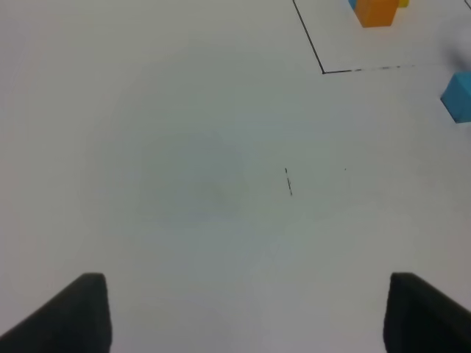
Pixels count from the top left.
1. What is the separation between the fingertips and the blue cube @ (457, 95)? Use inches. Number only.
17.6
